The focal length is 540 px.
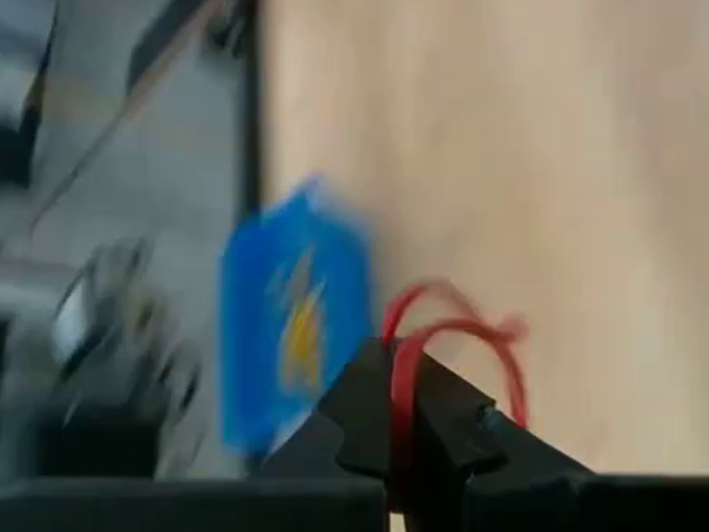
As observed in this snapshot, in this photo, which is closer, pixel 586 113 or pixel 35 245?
pixel 586 113

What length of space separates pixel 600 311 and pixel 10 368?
9.685 ft

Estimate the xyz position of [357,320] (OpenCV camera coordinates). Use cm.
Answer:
(0.2, 3.5, 34.9)

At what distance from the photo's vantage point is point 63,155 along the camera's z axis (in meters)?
3.786

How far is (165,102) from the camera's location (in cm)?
309.5

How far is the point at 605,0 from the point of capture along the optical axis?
28.9 centimetres

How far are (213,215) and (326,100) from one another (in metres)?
2.015

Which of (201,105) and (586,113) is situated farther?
(201,105)

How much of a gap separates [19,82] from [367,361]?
16.820 ft

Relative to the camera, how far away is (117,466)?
2.153m

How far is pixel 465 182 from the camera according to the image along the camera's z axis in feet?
1.097

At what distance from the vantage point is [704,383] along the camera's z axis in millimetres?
222

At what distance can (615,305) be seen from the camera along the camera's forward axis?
254mm

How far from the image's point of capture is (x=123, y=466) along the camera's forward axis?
216.9 centimetres

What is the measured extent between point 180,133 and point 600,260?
2.867m

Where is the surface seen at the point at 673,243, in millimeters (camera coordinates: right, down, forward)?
(143, -10, 241)

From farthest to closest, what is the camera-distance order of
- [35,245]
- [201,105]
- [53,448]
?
1. [35,245]
2. [201,105]
3. [53,448]
